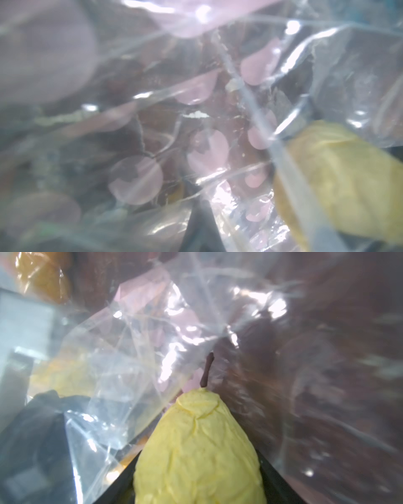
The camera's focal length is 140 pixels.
Query: Depth to the zip-top bag at <196, 109>, please. Roughly is fine. Don't use digits.
Result: three inches
